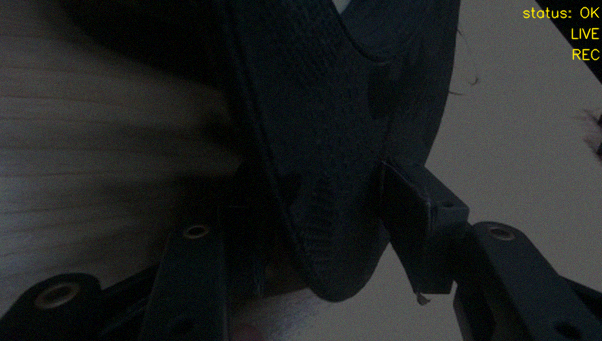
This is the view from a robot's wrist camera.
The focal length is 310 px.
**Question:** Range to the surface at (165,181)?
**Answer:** 0.099 metres.

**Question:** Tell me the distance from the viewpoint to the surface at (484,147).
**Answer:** 0.206 metres.

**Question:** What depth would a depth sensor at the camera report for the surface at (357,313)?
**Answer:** 0.109 metres.

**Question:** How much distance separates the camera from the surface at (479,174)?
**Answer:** 0.187 metres.

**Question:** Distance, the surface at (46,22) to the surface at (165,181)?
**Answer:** 0.070 metres.

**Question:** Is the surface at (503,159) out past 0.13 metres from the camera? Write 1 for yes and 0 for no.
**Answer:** 1

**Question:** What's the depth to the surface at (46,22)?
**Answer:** 0.105 metres.

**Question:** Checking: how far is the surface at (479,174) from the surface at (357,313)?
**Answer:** 0.128 metres.

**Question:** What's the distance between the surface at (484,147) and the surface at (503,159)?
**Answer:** 0.018 metres.

